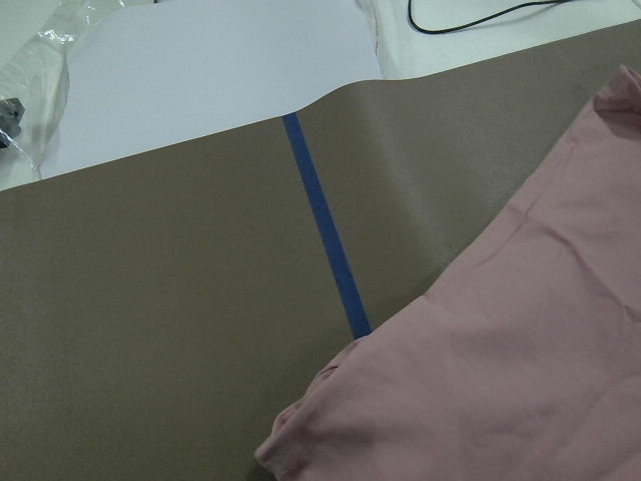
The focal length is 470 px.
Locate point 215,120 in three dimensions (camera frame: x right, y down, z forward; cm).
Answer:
(-10.4, -12.1, 45.9)

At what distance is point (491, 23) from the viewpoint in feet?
1.69

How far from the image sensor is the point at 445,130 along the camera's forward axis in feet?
1.01

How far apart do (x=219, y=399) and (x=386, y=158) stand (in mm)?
175

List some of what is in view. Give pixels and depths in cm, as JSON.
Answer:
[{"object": "white sheet", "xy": [200, 70], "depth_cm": 49.7}]

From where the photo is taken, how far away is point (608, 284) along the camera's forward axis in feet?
0.81

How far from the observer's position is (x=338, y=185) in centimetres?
29.4

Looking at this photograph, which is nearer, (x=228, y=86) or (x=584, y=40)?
(x=584, y=40)

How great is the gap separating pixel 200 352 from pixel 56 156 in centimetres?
31.9

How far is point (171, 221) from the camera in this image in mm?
293

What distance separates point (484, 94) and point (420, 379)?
7.95 inches

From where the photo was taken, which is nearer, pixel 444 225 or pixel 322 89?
pixel 444 225

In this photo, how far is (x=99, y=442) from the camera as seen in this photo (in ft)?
0.77

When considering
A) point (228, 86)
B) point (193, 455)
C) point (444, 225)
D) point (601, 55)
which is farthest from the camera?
point (228, 86)

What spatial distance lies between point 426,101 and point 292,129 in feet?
0.31

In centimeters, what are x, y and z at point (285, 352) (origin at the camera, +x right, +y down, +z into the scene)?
(-1.9, 5.8, 24.6)

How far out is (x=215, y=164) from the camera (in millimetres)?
312

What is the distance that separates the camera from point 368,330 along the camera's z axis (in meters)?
0.25
